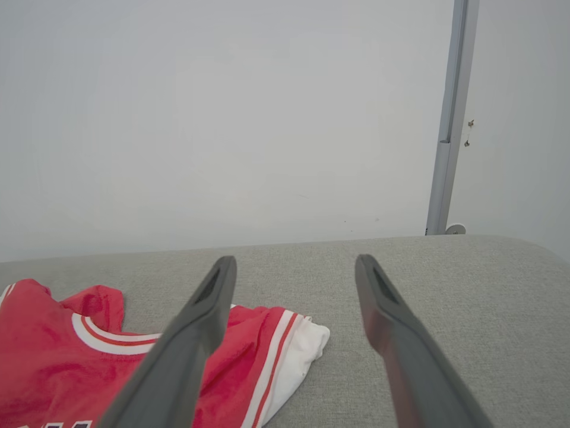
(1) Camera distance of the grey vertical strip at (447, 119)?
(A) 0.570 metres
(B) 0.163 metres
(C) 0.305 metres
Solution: A
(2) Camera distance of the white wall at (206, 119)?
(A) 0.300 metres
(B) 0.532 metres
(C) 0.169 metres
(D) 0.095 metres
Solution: B
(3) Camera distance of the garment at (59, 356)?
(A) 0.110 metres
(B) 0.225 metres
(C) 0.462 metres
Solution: B
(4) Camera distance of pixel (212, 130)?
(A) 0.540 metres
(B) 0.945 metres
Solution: A
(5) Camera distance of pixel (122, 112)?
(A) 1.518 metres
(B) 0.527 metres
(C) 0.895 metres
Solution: B
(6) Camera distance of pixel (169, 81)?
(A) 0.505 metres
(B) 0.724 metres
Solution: A
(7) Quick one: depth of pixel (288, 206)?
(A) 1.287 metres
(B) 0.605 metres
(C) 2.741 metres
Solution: B
